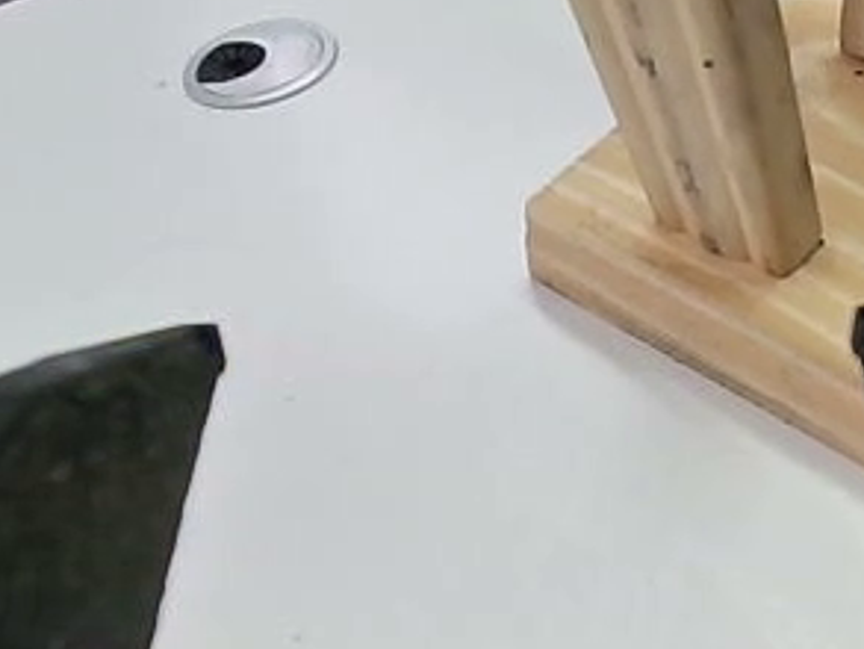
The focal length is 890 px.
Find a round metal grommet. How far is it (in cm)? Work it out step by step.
Pixel: (269, 60)
Endpoints: (187, 88), (336, 38)
Span in pixels = sqrt((336 - 187)^2 + (88 - 38)^2) = 157 px
Physical span ≈ 6.0 cm
Depth = focal length * physical span / span in pixels = 890 * 6.0 / 157 = 34.0 cm
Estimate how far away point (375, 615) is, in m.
0.19
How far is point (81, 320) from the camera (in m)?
0.26
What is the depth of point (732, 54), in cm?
16.1
